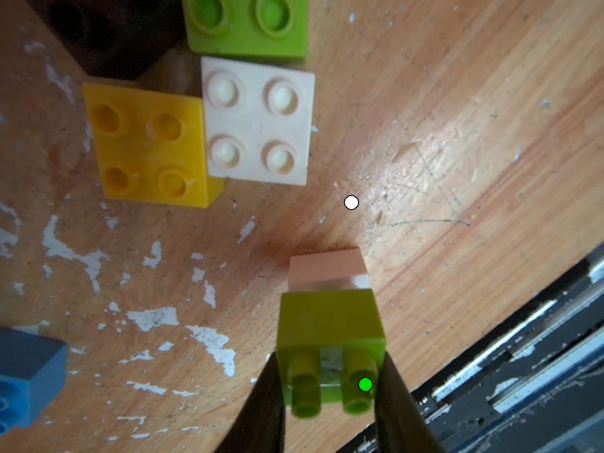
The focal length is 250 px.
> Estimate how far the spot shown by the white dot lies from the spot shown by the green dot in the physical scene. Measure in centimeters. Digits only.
6.2
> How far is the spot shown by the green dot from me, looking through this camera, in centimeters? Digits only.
7.3
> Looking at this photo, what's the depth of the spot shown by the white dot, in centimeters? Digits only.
10.6
